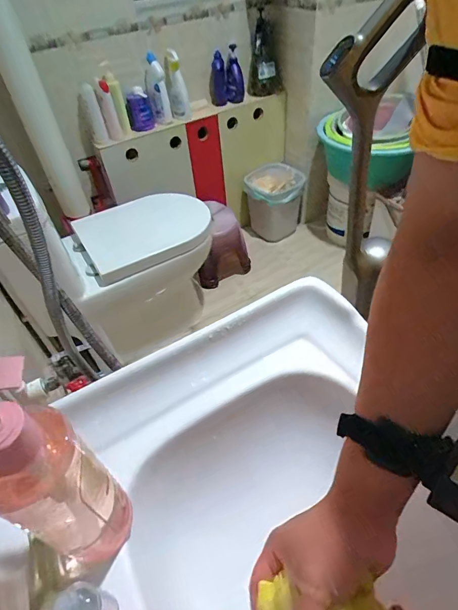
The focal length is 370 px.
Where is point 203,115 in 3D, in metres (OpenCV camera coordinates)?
(-0.102, -0.770, 1.525)

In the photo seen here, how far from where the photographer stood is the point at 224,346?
0.471 metres

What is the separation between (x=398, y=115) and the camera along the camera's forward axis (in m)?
1.387

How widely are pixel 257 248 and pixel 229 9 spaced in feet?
3.215

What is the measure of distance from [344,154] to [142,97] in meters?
0.850

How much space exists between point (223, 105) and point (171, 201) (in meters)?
0.500

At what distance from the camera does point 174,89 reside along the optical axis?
4.570ft

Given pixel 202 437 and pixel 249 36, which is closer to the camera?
pixel 202 437

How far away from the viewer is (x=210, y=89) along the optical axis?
1630 mm

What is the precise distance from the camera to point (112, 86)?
1.238m

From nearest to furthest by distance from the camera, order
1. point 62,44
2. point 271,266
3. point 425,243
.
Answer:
point 425,243 < point 62,44 < point 271,266

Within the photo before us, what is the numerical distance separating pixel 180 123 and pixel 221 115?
0.618ft

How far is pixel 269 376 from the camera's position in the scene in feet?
1.528

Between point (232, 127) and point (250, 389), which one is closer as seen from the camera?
point (250, 389)

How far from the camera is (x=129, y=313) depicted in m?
1.373

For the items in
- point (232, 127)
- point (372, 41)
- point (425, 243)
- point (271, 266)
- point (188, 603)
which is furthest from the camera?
point (271, 266)

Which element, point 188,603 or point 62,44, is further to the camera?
point 62,44

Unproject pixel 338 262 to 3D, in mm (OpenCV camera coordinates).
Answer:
(583, -227, 1987)

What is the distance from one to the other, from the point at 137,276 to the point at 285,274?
88.5 centimetres

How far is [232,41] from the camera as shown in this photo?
4.682 feet

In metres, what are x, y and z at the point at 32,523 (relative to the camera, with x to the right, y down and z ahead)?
(-0.144, 0.161, 0.275)

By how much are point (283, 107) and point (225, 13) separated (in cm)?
47.9

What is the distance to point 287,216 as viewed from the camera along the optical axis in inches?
79.04
